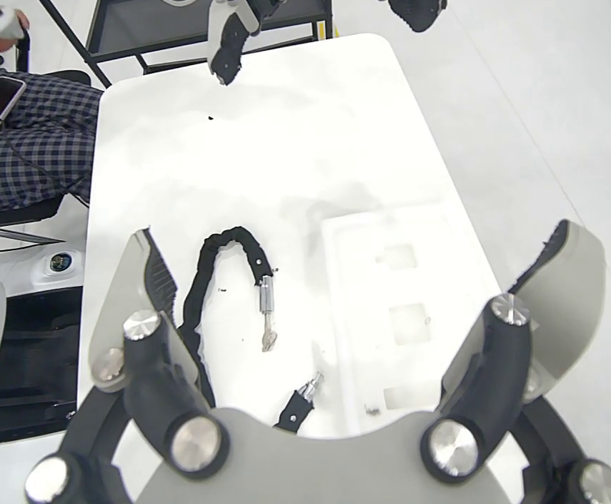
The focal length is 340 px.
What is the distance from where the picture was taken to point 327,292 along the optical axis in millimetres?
503

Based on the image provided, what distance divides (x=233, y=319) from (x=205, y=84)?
0.46 meters

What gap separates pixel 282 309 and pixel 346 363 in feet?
0.39

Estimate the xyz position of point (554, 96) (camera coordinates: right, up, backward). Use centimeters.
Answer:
(103.2, 63.9, -123.3)

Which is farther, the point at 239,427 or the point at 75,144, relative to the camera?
the point at 75,144

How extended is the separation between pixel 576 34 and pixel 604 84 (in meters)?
0.32

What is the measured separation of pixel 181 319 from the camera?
1.676 ft

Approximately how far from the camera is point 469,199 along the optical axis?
1.14m

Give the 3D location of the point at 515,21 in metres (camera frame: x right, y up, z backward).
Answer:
(0.993, 1.093, -1.383)

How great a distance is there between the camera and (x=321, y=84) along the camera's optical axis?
2.048 ft

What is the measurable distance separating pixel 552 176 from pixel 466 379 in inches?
54.82

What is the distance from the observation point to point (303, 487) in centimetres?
5.8

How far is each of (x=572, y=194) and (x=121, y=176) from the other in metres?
1.37

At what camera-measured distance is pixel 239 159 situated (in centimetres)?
58.9

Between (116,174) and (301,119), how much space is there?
1.100ft

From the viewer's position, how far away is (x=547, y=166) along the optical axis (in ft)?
3.74

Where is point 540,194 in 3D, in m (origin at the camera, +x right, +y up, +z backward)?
(0.830, 0.195, -1.109)

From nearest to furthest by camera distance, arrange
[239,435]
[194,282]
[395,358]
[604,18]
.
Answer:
[239,435] < [395,358] < [194,282] < [604,18]

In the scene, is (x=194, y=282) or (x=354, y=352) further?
(x=194, y=282)

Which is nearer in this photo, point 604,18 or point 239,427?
point 239,427

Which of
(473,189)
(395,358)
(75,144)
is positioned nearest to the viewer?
(395,358)

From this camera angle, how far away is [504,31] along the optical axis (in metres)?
1.37

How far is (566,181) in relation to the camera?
1112 millimetres
